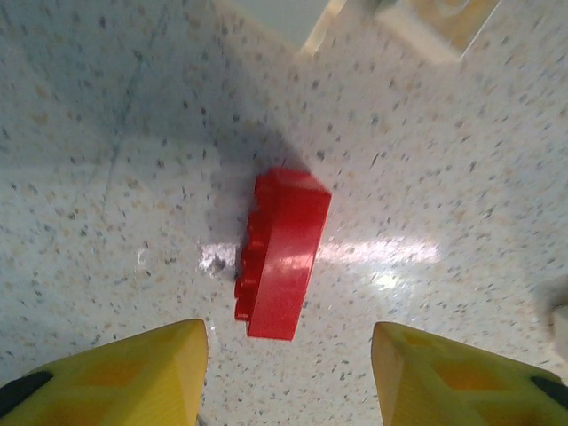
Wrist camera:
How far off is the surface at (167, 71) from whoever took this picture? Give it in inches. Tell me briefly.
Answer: The depth of the surface at (167, 71) is 5.1 in.
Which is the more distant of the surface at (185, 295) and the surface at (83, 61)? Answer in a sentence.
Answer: Of the surface at (185, 295) and the surface at (83, 61), the one farther from the camera is the surface at (185, 295).
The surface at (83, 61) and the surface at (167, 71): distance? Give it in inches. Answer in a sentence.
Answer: As the crow flies, the surface at (83, 61) to the surface at (167, 71) is 1.2 in.
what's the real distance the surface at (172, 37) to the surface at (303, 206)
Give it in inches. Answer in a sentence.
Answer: The distance separating the surface at (172, 37) and the surface at (303, 206) is roughly 3.1 in.
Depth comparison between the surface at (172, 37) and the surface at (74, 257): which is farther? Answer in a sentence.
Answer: In terms of distance to the camera, between the surface at (172, 37) and the surface at (74, 257) the larger belongs to the surface at (74, 257).
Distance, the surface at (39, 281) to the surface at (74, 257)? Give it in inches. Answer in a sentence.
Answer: The vector from the surface at (39, 281) to the surface at (74, 257) has a length of 0.8 in.
